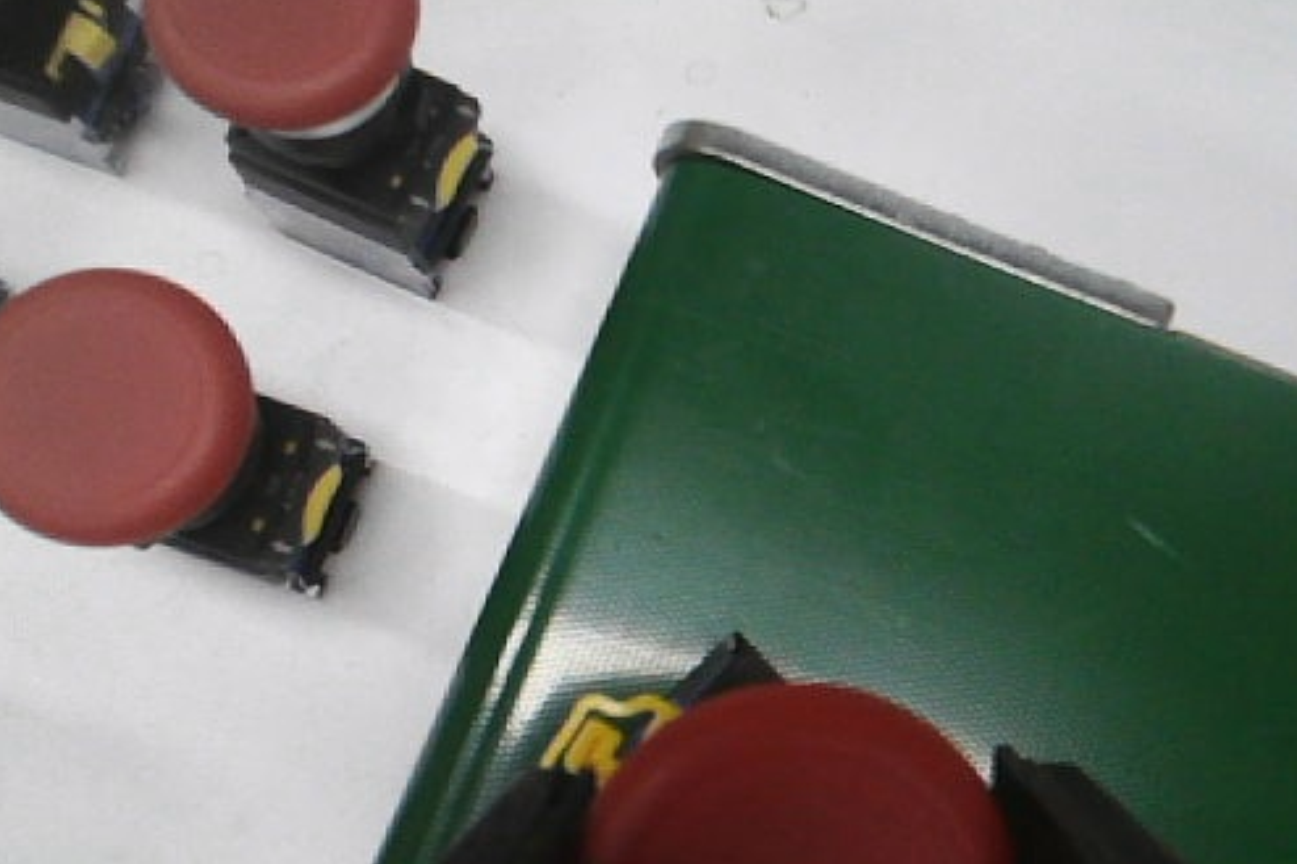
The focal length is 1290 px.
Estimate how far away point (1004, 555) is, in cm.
18.8
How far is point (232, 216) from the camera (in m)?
0.26
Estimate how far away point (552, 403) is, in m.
0.26
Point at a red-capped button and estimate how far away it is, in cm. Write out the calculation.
Position in the image: (106, 392)
Edge pixels: (106, 271), (106, 544)
Size in the image = 544 - 271 = 273 px
True size ~ 3.7 cm
Depth = focal length * true size / size in the image = 1290 * 3.7 / 273 = 17.5 cm
